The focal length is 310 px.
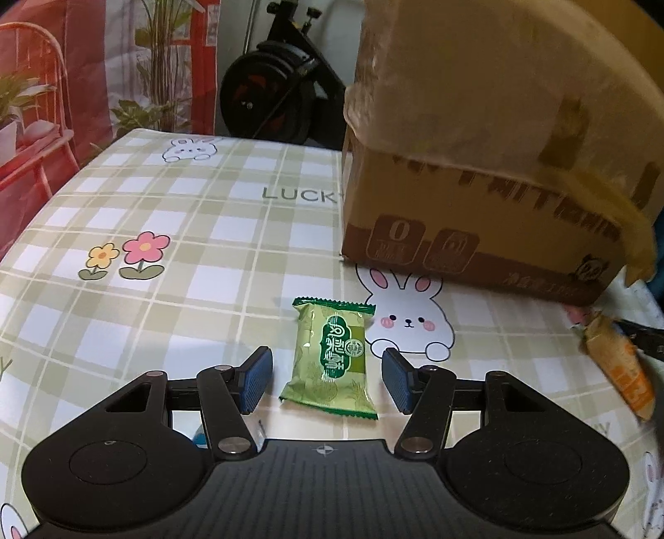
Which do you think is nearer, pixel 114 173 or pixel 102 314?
pixel 102 314

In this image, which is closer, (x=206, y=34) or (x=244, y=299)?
(x=244, y=299)

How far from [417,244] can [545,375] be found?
0.148 metres

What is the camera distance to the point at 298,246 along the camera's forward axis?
0.243 metres

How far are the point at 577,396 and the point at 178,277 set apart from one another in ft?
1.065

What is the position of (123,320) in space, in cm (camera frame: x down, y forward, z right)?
(2.7, 17.1, -13.2)

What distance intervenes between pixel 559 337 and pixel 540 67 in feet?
0.727

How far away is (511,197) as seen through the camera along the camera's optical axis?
175mm

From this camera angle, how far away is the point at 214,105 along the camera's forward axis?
0.868m

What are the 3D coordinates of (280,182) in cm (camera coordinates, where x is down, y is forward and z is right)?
(-9.9, 30.5, -4.6)

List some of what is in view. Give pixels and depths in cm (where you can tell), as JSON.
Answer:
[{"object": "checked tablecloth", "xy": [187, 290], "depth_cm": 19.7}, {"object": "blue-and-white packet", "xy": [199, 435]}, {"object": "orange bar", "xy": [618, 365]}, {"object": "taped cardboard box", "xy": [477, 166], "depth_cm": 16.2}, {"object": "exercise bike", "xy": [269, 95], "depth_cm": 100.1}, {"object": "green snack packet", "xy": [332, 356], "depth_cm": 16.3}]

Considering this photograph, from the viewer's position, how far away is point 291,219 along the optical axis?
26.5cm

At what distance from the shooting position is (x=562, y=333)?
22.2 centimetres

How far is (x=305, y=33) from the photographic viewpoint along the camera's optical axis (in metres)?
0.831

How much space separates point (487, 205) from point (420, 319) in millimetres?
91

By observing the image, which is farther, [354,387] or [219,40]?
[219,40]

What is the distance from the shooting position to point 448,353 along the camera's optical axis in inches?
7.68

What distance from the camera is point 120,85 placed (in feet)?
1.776
